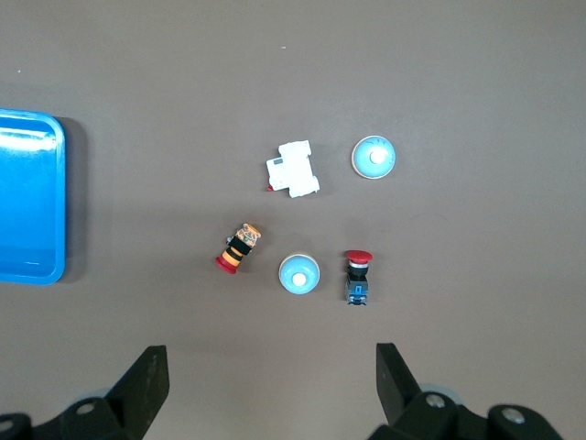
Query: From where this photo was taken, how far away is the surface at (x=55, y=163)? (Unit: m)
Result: around 0.550 m
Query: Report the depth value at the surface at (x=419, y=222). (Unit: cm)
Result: around 55.0 cm
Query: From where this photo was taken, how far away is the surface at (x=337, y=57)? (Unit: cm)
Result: around 52.1 cm
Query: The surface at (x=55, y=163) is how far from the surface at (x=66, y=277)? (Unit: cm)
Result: around 18.5 cm
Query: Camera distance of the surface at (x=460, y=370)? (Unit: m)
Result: around 0.583 m
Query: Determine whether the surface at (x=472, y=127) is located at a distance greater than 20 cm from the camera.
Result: yes
